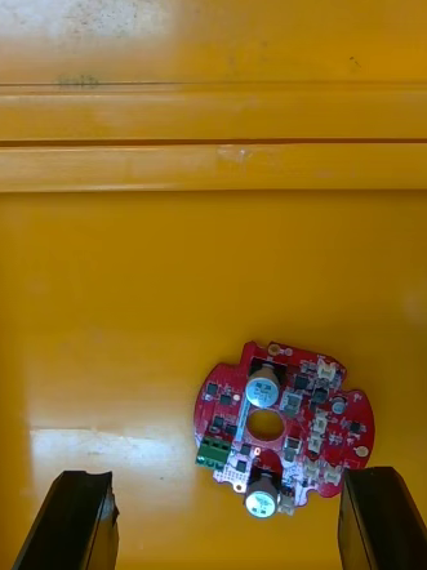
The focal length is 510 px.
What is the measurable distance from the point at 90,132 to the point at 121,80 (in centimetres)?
6.7

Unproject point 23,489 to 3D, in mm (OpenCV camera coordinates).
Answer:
(-106, 114, 295)

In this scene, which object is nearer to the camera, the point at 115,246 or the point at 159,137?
the point at 159,137

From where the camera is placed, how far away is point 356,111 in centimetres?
15.4

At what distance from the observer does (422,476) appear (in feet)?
0.917

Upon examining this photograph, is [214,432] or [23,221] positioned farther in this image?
[214,432]

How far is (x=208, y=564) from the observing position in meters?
0.307

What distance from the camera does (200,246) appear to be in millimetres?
240

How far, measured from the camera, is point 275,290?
0.806ft

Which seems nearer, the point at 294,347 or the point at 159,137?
the point at 159,137

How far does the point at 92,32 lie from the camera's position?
0.209 metres

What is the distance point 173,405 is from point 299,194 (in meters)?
0.128

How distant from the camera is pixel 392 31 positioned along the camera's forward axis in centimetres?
20.3

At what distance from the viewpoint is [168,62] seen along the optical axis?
0.212 metres

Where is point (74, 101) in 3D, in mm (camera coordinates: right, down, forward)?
(-44, -58, 158)

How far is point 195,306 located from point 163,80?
0.347 feet

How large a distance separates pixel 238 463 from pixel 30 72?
214 mm

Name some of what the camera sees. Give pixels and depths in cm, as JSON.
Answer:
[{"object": "round red board", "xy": [287, 428], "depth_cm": 25.8}]
